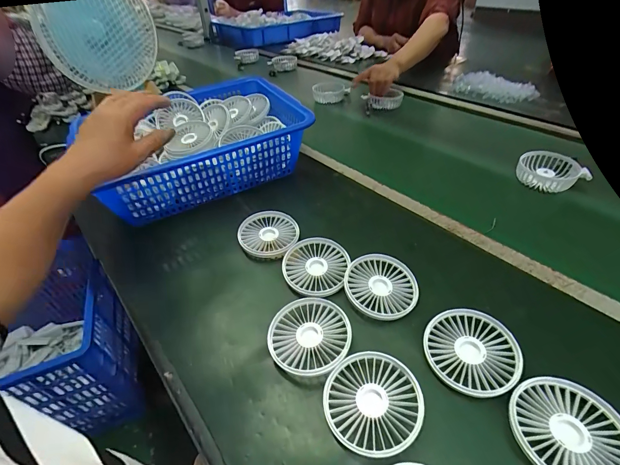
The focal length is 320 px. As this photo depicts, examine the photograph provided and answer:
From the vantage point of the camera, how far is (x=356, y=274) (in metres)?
0.403

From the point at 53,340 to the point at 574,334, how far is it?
1380 mm

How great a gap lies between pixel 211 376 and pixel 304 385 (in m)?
0.099

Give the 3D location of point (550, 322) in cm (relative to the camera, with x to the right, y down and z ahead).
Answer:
(26.9, 10.1, 35.7)

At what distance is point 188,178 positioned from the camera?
48.2 cm

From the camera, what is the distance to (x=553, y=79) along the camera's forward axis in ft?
3.198

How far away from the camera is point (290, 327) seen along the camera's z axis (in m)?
0.360

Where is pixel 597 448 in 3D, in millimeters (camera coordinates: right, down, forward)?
(234, 176, 260)

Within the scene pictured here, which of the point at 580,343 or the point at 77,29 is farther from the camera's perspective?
the point at 77,29

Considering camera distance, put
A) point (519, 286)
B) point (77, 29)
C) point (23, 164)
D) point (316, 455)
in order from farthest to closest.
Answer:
point (23, 164) → point (77, 29) → point (519, 286) → point (316, 455)

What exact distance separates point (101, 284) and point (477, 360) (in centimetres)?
94.4

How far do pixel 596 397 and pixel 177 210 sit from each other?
559 mm

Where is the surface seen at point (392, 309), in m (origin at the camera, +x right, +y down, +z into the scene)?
(0.097, 0.090, 0.376)

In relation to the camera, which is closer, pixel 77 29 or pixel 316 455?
pixel 316 455

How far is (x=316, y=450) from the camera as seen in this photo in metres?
0.281

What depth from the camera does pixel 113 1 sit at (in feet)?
1.517

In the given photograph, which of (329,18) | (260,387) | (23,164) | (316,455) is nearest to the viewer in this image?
(316,455)

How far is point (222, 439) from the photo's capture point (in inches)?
11.59

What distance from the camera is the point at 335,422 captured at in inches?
11.46

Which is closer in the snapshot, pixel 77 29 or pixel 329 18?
pixel 77 29

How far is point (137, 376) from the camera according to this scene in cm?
98.2

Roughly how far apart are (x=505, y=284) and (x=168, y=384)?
16.04 inches

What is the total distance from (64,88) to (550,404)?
104.0cm
